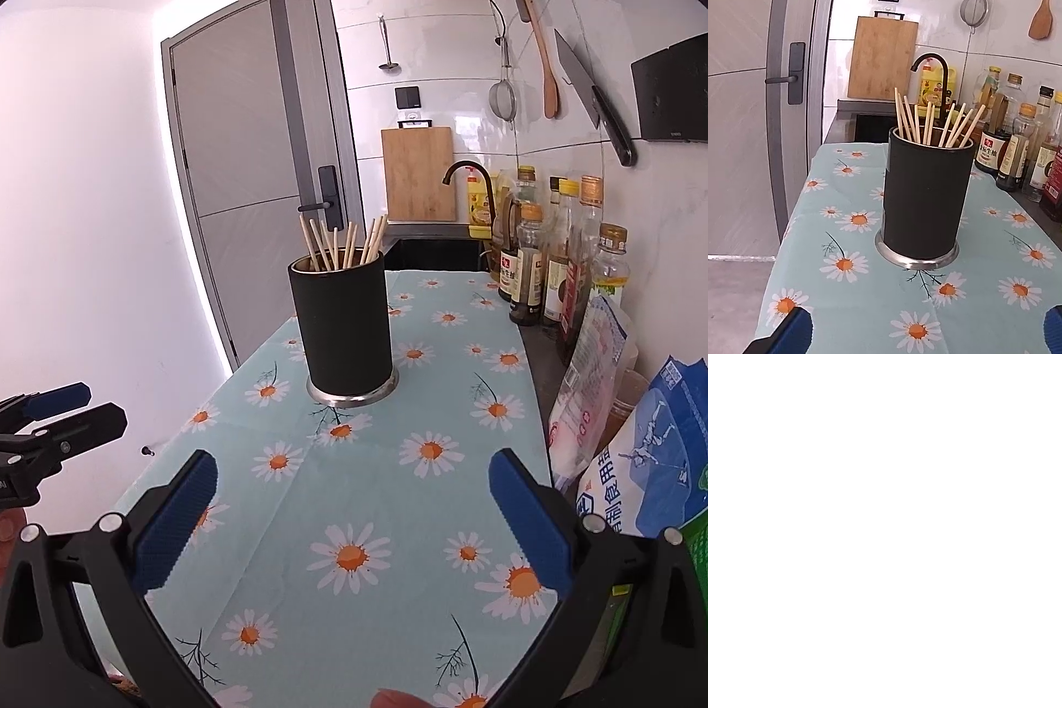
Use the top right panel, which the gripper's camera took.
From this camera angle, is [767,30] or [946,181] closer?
[946,181]

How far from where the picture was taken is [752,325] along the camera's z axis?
45.91 inches

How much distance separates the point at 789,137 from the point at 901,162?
1.098 meters

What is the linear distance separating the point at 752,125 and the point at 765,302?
1.154 m

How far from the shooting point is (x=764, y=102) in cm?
122.3

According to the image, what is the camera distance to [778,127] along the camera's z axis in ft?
4.191

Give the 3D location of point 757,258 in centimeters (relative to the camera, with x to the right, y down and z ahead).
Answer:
(-77.7, 44.8, 156.8)

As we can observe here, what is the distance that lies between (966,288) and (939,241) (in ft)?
0.225

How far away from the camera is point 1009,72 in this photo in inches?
31.94

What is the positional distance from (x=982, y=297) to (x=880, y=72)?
1.060 metres

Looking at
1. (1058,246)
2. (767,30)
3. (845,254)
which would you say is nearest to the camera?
(845,254)

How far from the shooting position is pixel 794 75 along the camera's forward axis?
117.7 cm

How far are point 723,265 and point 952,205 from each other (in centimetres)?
165.8

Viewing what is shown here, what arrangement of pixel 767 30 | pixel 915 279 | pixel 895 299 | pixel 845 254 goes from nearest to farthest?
pixel 895 299 < pixel 915 279 < pixel 845 254 < pixel 767 30

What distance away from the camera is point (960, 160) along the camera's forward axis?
0.316 meters

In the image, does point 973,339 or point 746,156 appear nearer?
point 973,339

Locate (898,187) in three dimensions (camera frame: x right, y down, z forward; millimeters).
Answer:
(15, 13, 339)

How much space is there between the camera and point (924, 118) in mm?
1220

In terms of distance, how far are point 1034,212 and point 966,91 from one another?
0.790 metres

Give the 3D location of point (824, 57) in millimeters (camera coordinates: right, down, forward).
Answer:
(-269, -519, 1161)

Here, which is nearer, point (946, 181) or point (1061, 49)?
point (946, 181)

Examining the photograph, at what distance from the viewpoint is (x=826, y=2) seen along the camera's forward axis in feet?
3.464

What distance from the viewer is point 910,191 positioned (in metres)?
0.330
